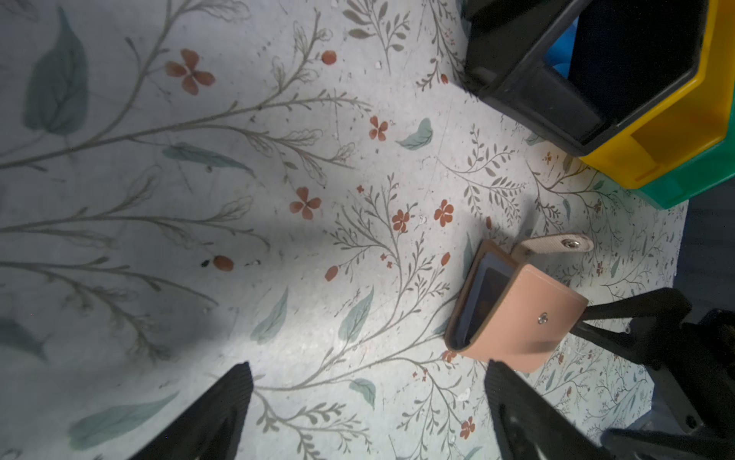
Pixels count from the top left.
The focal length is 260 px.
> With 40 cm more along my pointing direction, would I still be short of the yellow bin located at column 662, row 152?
No
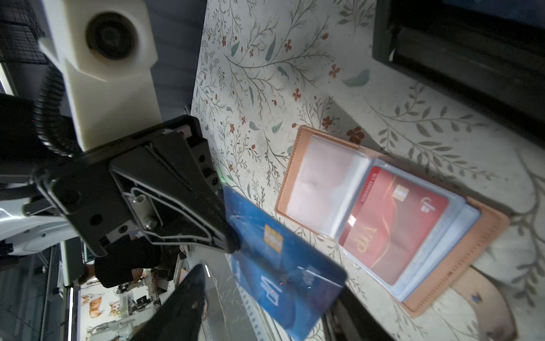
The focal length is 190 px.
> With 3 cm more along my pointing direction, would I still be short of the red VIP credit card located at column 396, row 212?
Yes
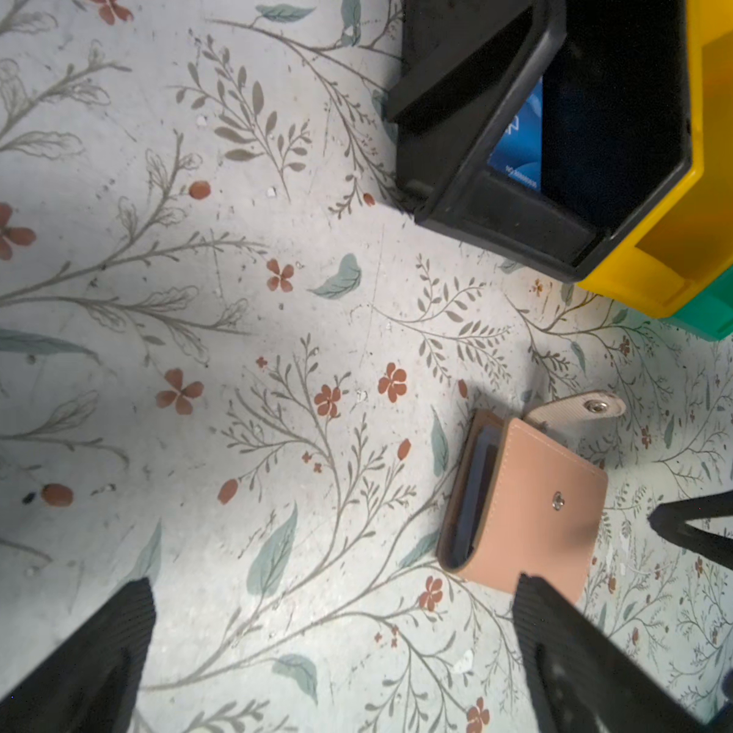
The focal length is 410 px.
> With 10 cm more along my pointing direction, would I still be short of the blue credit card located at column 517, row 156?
Yes
